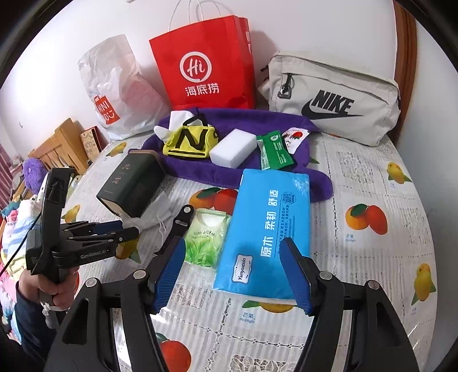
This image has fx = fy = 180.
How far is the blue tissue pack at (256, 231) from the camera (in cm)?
18.4
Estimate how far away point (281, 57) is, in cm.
30.5
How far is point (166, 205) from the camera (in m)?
0.274
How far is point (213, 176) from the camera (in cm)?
28.3
